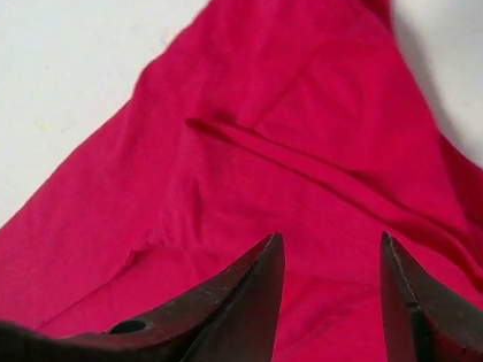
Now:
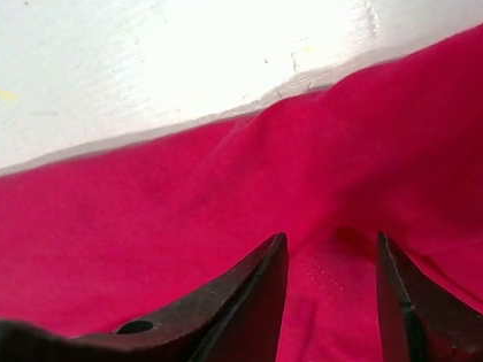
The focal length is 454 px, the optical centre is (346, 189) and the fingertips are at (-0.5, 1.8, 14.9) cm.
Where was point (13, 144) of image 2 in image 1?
[53, 157]
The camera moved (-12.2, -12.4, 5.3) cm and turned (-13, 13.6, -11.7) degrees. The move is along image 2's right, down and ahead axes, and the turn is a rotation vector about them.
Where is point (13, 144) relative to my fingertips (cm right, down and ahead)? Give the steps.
Match in image 1: (53, 157)
Lens distortion: small
Without the rotation = (53, 157) rotated by (13, -13.6, 11.7) degrees = (-131, -61)
Parallax in y = -61 - 144 = -205 px
Pixels from centre = -61 - 189 = -250 px
Depth = (focal length * move down - pixels from centre * move ahead) / parallax = (454 * (-12.4) - (-250) * 5.3) / (-205) = (-5629.6 - (-1325)) / (-205) = -4304.6 / (-205) = 21.0 cm
Right of the camera: about -15.7 cm
Down from the camera: about -2.1 cm
From the fingertips = (right, down, depth) - fingertips = (-15.7, -2.1, 21.0) - (-0.5, 1.8, 14.9) = (-15.2, -3.9, 6.1) cm
Between the fingers? no
